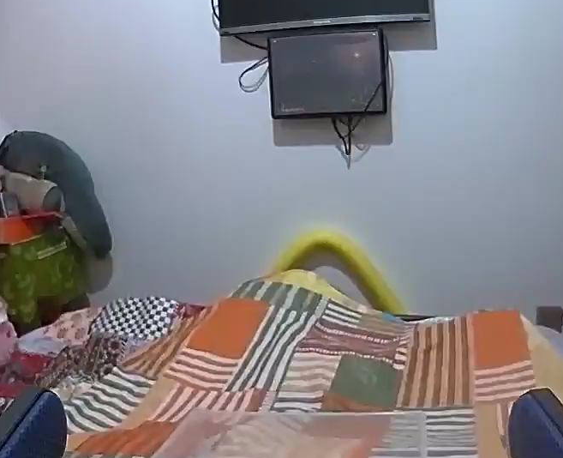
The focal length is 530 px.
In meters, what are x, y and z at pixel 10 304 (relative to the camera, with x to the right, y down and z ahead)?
(-0.967, 0.263, 1.705)

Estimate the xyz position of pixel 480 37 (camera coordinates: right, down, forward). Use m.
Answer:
(0.669, -0.653, 1.625)

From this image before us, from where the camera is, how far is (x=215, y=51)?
72.65 inches

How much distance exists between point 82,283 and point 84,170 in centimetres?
46.2

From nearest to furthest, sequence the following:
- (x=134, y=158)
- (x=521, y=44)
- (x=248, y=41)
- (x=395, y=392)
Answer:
(x=395, y=392) < (x=521, y=44) < (x=248, y=41) < (x=134, y=158)

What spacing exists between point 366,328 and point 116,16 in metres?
1.571

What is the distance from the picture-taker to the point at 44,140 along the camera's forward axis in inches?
76.69

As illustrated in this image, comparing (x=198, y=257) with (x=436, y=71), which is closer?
(x=436, y=71)

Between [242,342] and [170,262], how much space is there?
3.682 ft

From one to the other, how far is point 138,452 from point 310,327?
497 millimetres

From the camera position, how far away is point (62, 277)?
75.22 inches

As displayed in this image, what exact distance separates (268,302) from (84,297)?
4.353ft

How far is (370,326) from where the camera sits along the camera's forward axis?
1063mm

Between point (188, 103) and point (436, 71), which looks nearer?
point (436, 71)

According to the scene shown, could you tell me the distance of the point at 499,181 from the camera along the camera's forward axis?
170.9 cm

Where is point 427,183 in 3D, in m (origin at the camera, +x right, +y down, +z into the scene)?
(0.498, -0.159, 1.770)

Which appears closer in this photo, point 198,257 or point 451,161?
point 451,161

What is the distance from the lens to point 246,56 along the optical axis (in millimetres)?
1826

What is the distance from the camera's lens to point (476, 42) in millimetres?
1631

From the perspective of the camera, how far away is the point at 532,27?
1.573 metres

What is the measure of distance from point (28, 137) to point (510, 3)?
187.6cm

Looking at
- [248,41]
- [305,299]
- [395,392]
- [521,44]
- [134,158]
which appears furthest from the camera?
[134,158]

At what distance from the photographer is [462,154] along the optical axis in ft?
5.648
